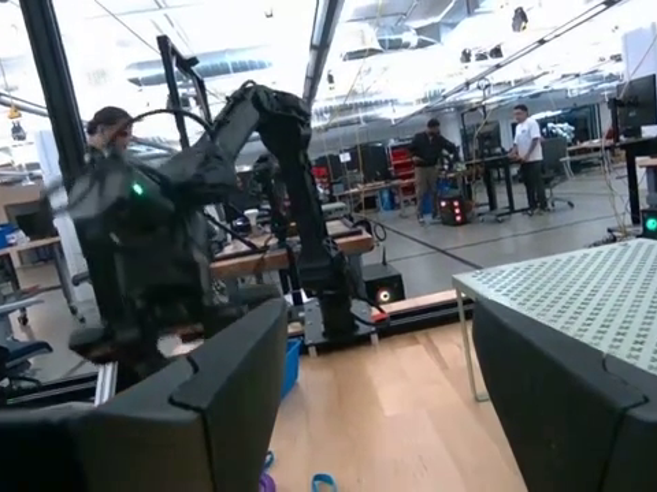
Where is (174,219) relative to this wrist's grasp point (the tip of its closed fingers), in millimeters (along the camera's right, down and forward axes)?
(-160, -43, 316)

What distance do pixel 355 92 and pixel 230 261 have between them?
4.01m

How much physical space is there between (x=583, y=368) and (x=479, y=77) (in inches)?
235.36

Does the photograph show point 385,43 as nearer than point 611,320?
No

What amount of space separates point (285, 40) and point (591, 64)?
12.122ft

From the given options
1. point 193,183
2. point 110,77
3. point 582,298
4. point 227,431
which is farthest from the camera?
point 110,77

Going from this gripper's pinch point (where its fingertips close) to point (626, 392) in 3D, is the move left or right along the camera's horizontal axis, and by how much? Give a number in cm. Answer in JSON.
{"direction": "right", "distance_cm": 2.7}

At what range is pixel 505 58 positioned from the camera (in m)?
5.27

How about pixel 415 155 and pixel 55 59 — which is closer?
pixel 55 59

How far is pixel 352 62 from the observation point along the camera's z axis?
5.34 metres

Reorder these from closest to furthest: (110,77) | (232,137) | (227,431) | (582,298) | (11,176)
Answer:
(227,431), (582,298), (232,137), (110,77), (11,176)

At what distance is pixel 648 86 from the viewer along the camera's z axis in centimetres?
373.9

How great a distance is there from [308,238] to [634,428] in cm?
68.8

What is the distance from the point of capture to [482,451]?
1.407 ft

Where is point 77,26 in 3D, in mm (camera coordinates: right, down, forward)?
(-2400, -2104, 4292)

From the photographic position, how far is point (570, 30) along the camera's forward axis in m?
5.07

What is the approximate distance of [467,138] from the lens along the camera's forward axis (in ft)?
18.22

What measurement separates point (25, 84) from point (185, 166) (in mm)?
5528

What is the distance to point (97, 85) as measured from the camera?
4528mm

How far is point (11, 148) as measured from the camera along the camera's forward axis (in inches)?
198.09

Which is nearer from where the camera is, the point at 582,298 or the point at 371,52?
the point at 582,298

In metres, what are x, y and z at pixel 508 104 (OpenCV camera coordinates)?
(2.239, -1.762, 5.413)

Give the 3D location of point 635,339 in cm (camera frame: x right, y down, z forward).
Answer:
(19.2, 5.9, 26.9)

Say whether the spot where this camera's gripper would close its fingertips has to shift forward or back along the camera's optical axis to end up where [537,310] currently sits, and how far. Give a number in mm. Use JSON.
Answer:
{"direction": "forward", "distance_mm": 239}

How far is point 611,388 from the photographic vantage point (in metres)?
0.06

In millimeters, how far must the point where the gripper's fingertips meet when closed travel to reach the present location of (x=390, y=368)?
577

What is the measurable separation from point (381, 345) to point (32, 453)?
73.6 cm
